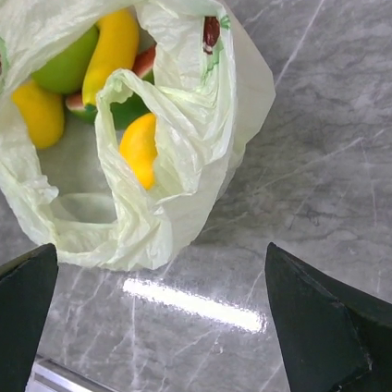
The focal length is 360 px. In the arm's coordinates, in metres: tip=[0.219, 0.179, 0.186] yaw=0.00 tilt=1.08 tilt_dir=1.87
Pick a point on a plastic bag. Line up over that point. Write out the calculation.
Plastic bag: pixel (183, 188)
Going straight down, the gripper lands at: (268, 255)
Gap right in the image ≈ -0.018 m
Gap up in the image ≈ 0.038 m
Image right, in the arm's axes = (cos(yaw), sin(yaw)) = (cos(0.00), sin(0.00)) = (1.000, 0.000)
Image up, in the arm's axes = (-sin(yaw), cos(yaw)) = (0.000, 1.000)
Move = gap right · image right + gap up · image up = -0.018 · (1.000, 0.000) + 0.038 · (0.000, 1.000) = (-0.018, 0.038) m
Target = tip + move = (0.219, 0.179) + (-0.018, 0.038) = (0.201, 0.217) m
Distance to move = √((-0.018)² + 0.038²) = 0.042 m
Lined up to begin with (within 0.02 m)? 0.042 ≥ 0.02, so no
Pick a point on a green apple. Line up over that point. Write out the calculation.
Green apple: pixel (68, 64)
Going straight down, the gripper lands at: (268, 255)
Gap right in the image ≈ -0.172 m
Gap up in the image ≈ 0.182 m
Image right, in the arm's axes = (cos(yaw), sin(yaw)) = (cos(0.00), sin(0.00)) = (1.000, 0.000)
Image up, in the arm's axes = (-sin(yaw), cos(yaw)) = (0.000, 1.000)
Move = gap right · image right + gap up · image up = -0.172 · (1.000, 0.000) + 0.182 · (0.000, 1.000) = (-0.172, 0.182) m
Target = tip + move = (0.219, 0.179) + (-0.172, 0.182) = (0.047, 0.361) m
Distance to move = √((-0.172)² + 0.182²) = 0.250 m
Lined up to begin with (within 0.02 m)? 0.250 ≥ 0.02, so no
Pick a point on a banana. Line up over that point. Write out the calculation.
Banana: pixel (107, 45)
Going straight down, the gripper lands at: (268, 255)
Gap right in the image ≈ -0.119 m
Gap up in the image ≈ 0.183 m
Image right, in the arm's axes = (cos(yaw), sin(yaw)) = (cos(0.00), sin(0.00)) = (1.000, 0.000)
Image up, in the arm's axes = (-sin(yaw), cos(yaw)) = (0.000, 1.000)
Move = gap right · image right + gap up · image up = -0.119 · (1.000, 0.000) + 0.183 · (0.000, 1.000) = (-0.119, 0.183) m
Target = tip + move = (0.219, 0.179) + (-0.119, 0.183) = (0.100, 0.362) m
Distance to move = √((-0.119)² + 0.183²) = 0.218 m
Lined up to begin with (within 0.02 m)? 0.218 ≥ 0.02, so no
